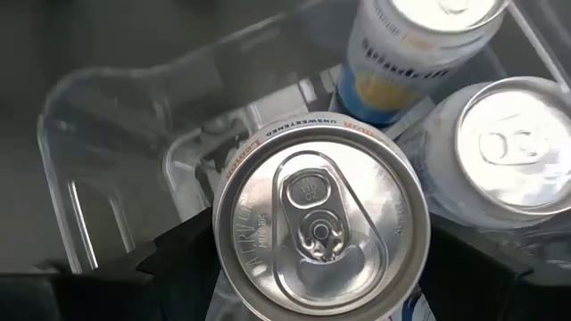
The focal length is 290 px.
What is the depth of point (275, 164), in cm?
8.5
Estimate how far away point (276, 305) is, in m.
0.084
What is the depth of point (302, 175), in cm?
8.6
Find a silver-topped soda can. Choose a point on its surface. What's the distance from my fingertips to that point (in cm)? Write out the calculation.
Where the fingertips would meet: at (313, 211), depth ≈ 10.9 cm
Silver-topped soda can: at (322, 224), depth ≈ 8.5 cm
Ahead = object depth − fingertip depth = 8.5 − 10.9 = -2.4 cm
Right of the fingertips ≈ 0.0 cm
Down from the fingertips ≈ 0.0 cm
Straight-line distance = √(ahead² + right² + down²) = √((-2.4)² + 0.0² + 0.0²) = 2.4 cm
